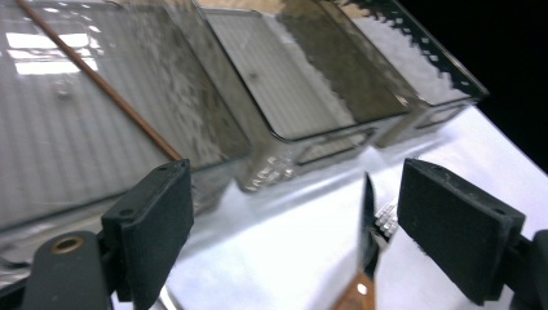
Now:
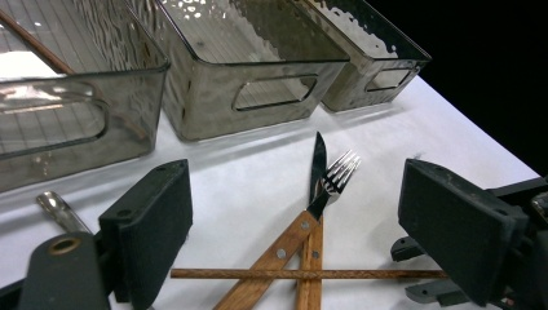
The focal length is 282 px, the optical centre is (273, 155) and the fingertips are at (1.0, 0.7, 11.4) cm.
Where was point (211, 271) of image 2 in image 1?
out of view
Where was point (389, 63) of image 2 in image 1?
[445, 106]
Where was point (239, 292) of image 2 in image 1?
out of view
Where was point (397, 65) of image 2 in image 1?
[452, 106]
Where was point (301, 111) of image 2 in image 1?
[353, 154]
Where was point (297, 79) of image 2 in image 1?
[358, 134]
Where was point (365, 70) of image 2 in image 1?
[420, 114]
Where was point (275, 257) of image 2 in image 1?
out of view
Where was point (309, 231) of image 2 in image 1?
[366, 296]
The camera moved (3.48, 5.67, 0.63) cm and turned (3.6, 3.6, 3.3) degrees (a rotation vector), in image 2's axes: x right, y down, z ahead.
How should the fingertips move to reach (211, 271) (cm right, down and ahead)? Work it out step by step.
Match in image 1: out of view, so can't triangulate
Depth ≈ 15.5 cm
Right of the camera ≈ -3.5 cm
Down from the camera ≈ 6.5 cm
Offset = (right, down, depth) − fingertips = (-3.5, 6.5, 15.5) − (1.0, 0.7, 11.4) = (-4.5, 5.8, 4.1) cm
Between the fingers? no
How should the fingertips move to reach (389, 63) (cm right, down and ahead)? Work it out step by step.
Match in image 1: (445, 106)
Lens distortion: small
Without the rotation = (445, 106) rotated by (-3.6, -3.6, -3.3) degrees = (418, 117)
Shift in y = 117 − 63 = 54 px
Pixels from centre = 117 − 155 = -38 px
Depth = (focal length × move down − pixels from centre × move ahead) / shift = (282 × 5.67 − (-38) × 0.63) / 54 = (1598.94 − (-23.94)) / 54 = 1622.88 / 54 = 30.1 cm
Right of the camera = (x − centre x) × depth / focal length = (389 − 273) × 30.1 / 282 = 12.4 cm
Down from the camera = (y − centre y) × depth / focal length = (63 − 155) × 30.1 / 282 = -9.8 cm
Offset = (right, down, depth) − fingertips = (12.4, -9.8, 30.1) − (1.0, 0.7, 11.4) = (11.4, -10.5, 18.7) cm
Between the fingers? no
